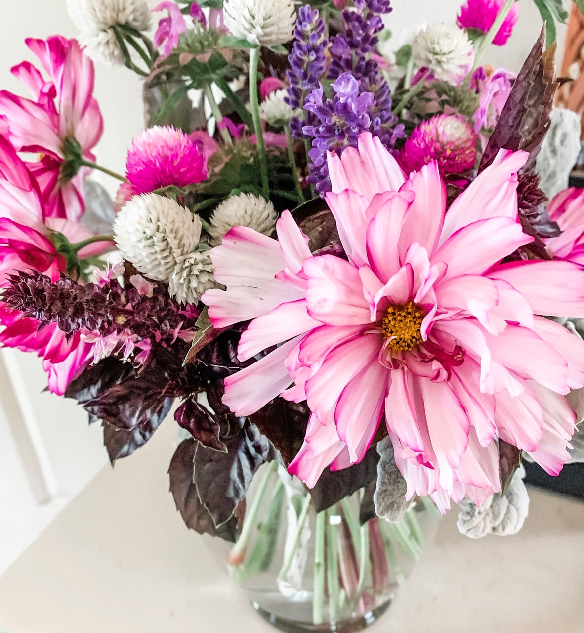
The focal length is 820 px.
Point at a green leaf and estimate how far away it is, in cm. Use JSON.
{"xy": [202, 336], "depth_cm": 25.2}
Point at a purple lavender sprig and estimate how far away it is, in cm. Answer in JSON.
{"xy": [305, 61], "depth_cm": 26.6}
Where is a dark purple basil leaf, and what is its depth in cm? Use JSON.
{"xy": [526, 108], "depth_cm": 24.5}
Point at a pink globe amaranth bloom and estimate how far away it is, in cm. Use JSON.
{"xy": [164, 160], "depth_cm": 27.1}
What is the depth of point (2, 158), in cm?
26.7
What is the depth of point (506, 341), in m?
0.23
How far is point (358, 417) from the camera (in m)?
0.24
